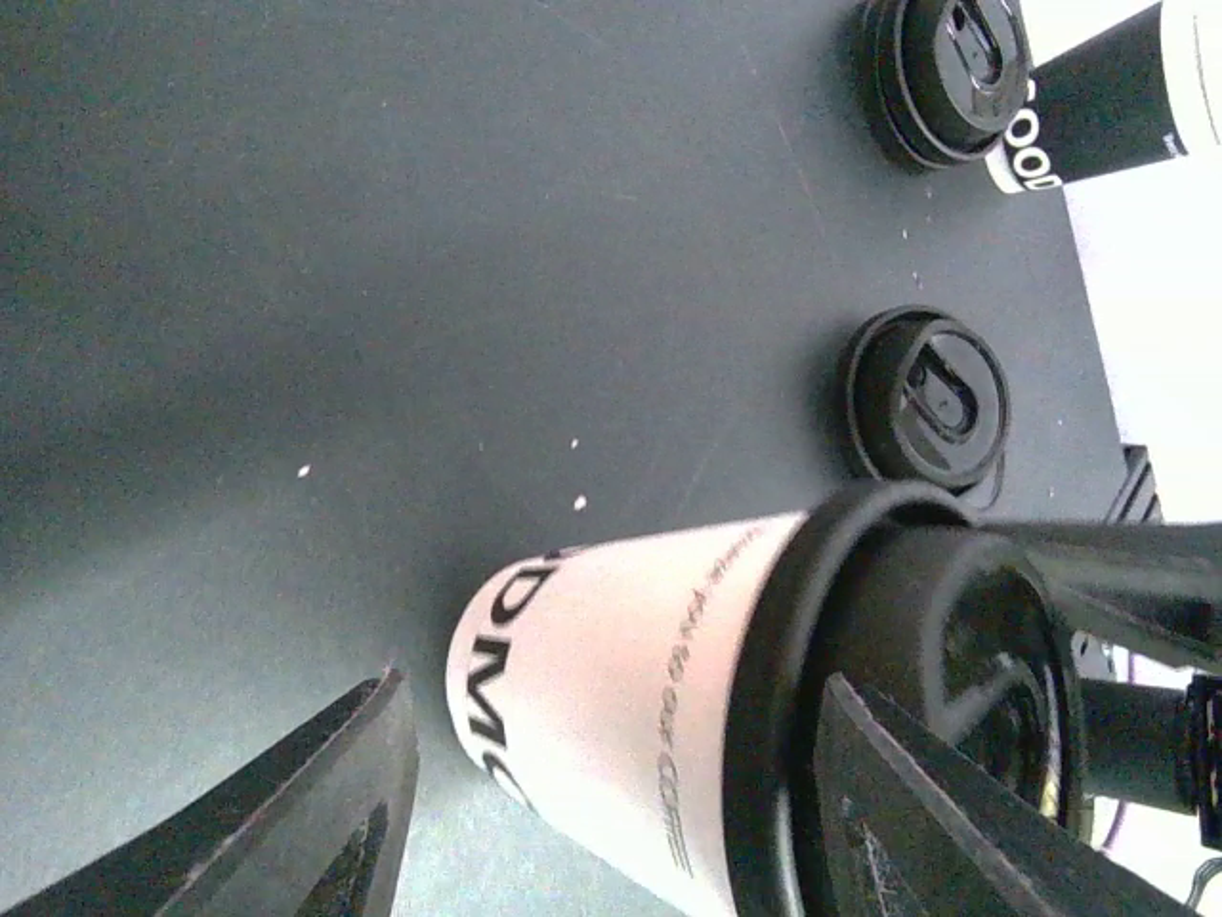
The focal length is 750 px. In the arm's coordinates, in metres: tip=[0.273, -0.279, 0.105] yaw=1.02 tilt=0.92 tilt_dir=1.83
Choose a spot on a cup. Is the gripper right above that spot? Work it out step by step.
Cup: pixel (1131, 100)
Where the gripper would land: (325, 662)
Gap right in the picture ≈ 0.362 m
Gap up in the picture ≈ 0.267 m
Picture right, in the arm's axes = (cos(yaw), sin(yaw)) = (cos(1.02), sin(1.02)) = (0.523, 0.852)
Picture up, in the arm's axes = (-sin(yaw), cos(yaw)) = (-0.852, 0.523)
Move = gap right * picture right + gap up * picture up = 0.362 * (0.523, 0.852) + 0.267 * (-0.852, 0.523) = (-0.038, 0.448) m
Target = tip + move = (0.273, -0.279) + (-0.038, 0.448) = (0.235, 0.169) m
Distance to move = sqrt((-0.038)^2 + 0.448^2) = 0.450 m
Lined up (within 0.02 m)? 0.450 >= 0.02, so no
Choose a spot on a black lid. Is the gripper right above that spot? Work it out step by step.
Black lid: pixel (927, 392)
Where the gripper would land: (325, 662)
Gap right in the picture ≈ 0.231 m
Gap up in the picture ≈ 0.098 m
Picture right, in the arm's axes = (cos(yaw), sin(yaw)) = (cos(1.02), sin(1.02)) = (0.523, 0.852)
Picture up, in the arm's axes = (-sin(yaw), cos(yaw)) = (-0.852, 0.523)
Move = gap right * picture right + gap up * picture up = 0.231 * (0.523, 0.852) + 0.098 * (-0.852, 0.523) = (0.037, 0.248) m
Target = tip + move = (0.273, -0.279) + (0.037, 0.248) = (0.310, -0.031) m
Distance to move = sqrt(0.037^2 + 0.248^2) = 0.251 m
Lined up (within 0.02 m)? 0.251 >= 0.02, so no
